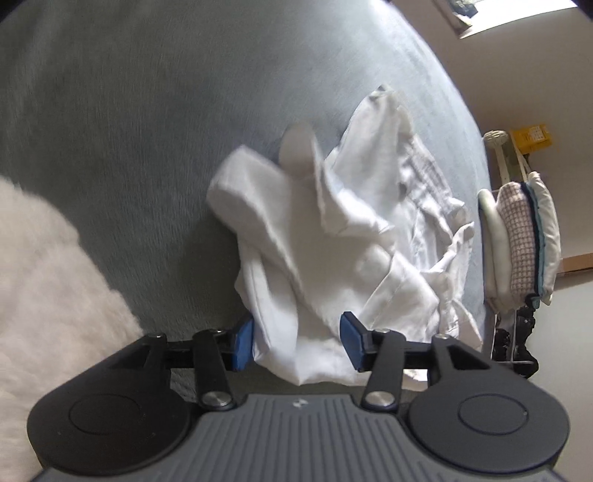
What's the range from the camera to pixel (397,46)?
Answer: 45.1 centimetres
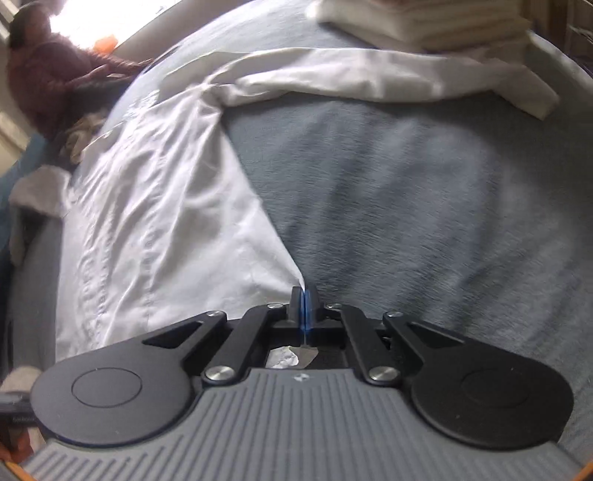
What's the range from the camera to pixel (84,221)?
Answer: 38.0 centimetres
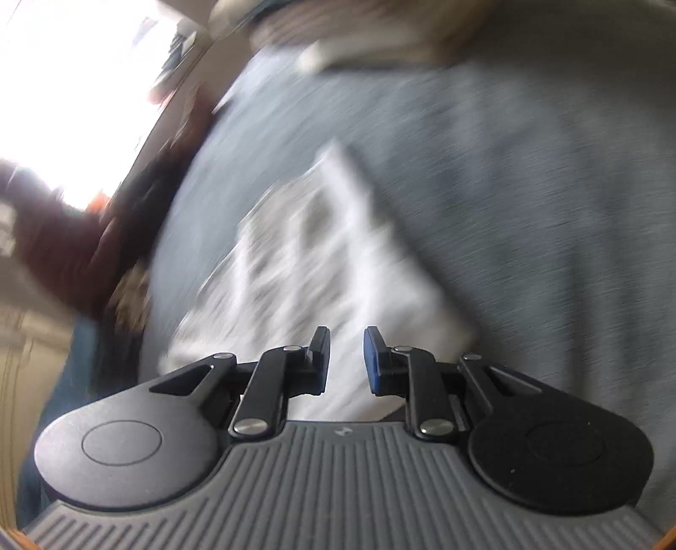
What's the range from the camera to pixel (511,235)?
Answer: 18.2 centimetres
